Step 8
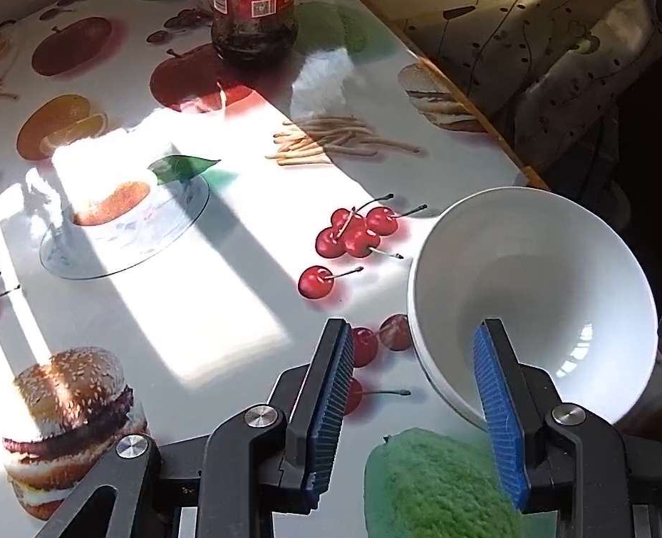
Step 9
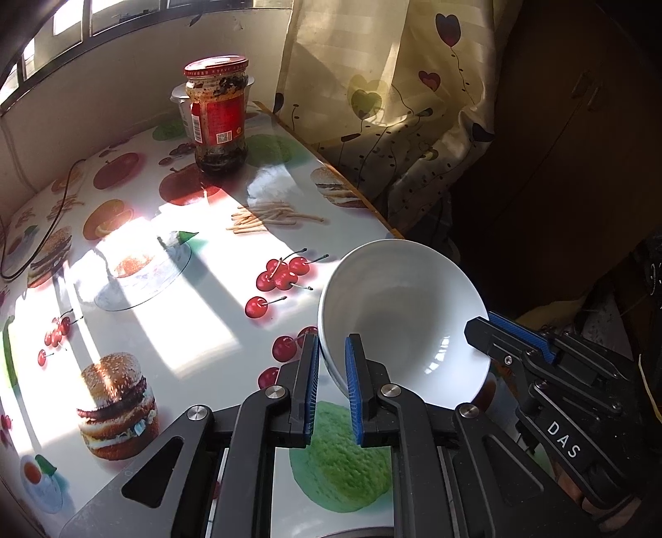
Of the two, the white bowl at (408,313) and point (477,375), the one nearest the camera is point (477,375).
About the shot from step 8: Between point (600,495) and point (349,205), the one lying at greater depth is point (349,205).
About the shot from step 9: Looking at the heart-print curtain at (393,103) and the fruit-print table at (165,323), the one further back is the heart-print curtain.
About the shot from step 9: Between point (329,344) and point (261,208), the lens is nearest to point (329,344).
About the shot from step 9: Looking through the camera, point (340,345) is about 14.2 cm away.
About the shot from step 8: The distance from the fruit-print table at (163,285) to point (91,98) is 17.2 cm.
